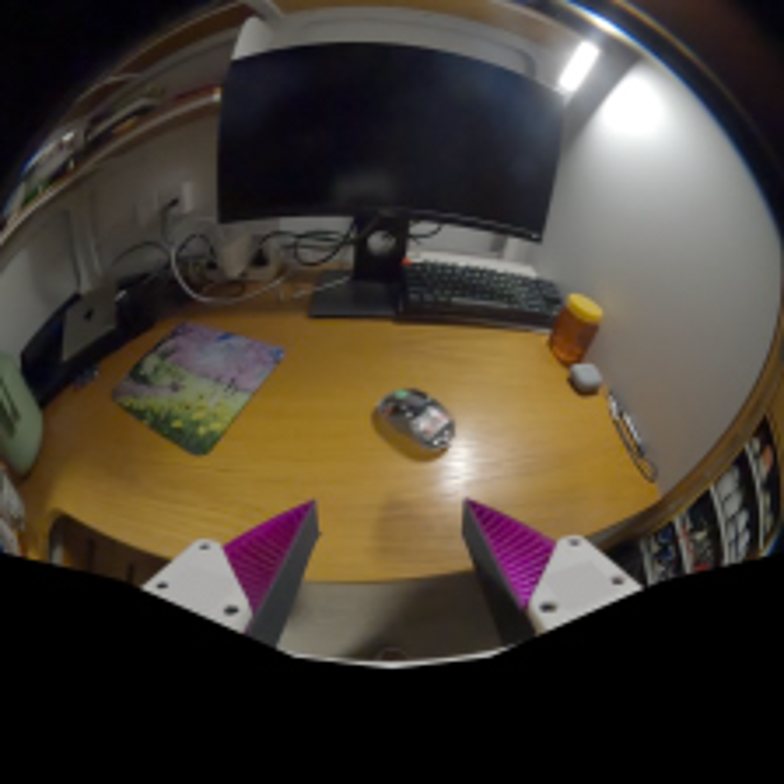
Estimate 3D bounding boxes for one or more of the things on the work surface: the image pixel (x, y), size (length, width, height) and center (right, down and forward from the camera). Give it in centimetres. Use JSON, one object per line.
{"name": "computer mouse", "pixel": [411, 411], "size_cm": [9.1, 4.8, 3.3], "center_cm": [2.8, 3.5, 35.9]}

